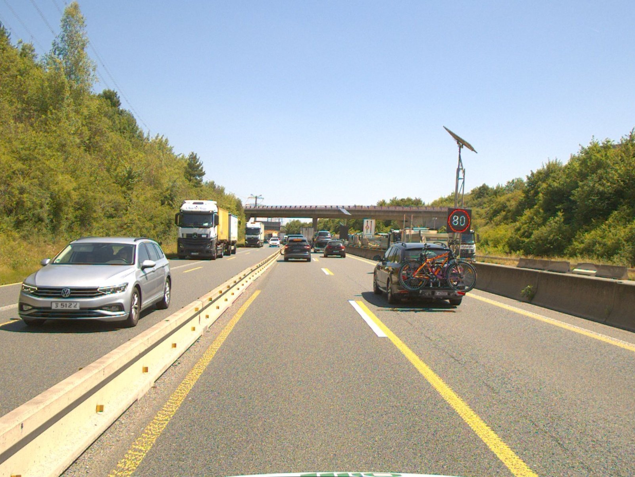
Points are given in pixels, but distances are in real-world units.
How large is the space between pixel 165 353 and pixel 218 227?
1558 inches

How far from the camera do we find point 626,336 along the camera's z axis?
1039 cm

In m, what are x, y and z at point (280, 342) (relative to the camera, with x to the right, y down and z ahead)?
(-0.55, 1.45, 9.46)

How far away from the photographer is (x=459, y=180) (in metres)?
30.9

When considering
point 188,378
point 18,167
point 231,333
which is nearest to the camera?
point 188,378

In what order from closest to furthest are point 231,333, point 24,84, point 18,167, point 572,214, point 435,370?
point 435,370
point 231,333
point 18,167
point 24,84
point 572,214

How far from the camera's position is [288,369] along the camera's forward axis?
747 centimetres

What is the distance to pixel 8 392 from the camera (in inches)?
245

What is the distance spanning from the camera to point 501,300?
16.5 meters

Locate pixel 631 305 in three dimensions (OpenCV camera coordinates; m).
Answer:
(5.90, 1.20, 12.05)

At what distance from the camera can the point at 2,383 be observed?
22.0 feet

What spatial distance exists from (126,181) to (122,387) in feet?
146

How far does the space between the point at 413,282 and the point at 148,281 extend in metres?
5.72

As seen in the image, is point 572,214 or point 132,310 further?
point 572,214

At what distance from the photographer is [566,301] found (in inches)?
577

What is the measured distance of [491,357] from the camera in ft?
27.9

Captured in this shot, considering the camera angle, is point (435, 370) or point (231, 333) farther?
point (231, 333)

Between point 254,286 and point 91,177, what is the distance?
22762 millimetres

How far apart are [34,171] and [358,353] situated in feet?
91.7

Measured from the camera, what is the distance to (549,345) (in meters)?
9.45

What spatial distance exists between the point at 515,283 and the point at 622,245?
4405cm

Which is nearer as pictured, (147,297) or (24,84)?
(147,297)

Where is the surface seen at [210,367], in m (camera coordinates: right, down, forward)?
(-1.27, 1.45, 7.61)
